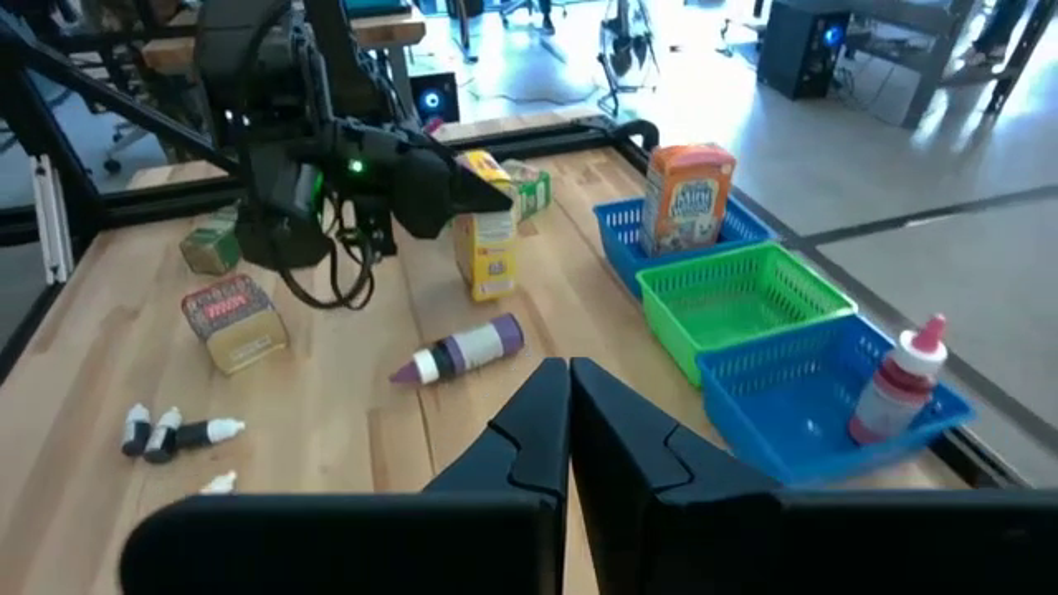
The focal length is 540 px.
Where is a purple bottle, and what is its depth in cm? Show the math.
Location: (490, 341)
Endpoints: (390, 380), (521, 328)
Apparent size = √((521 - 390)² + (380 - 328)²) = 141 px
Physical size ≈ 11.9 cm
Depth = focal length · physical size / apparent size = 540 · 11.9 / 141 = 45.6 cm
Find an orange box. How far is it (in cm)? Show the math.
Location: (691, 167)
Endpoints: (647, 195), (724, 206)
Apparent size = √((724 - 647)² + (206 - 195)²) = 78 px
Physical size ≈ 7.9 cm
Depth = focal length · physical size / apparent size = 540 · 7.9 / 78 = 54.7 cm
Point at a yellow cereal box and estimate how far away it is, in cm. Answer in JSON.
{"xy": [483, 230], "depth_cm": 48.9}
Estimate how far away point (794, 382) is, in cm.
44.7
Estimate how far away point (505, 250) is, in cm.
50.9
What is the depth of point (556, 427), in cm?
7.5
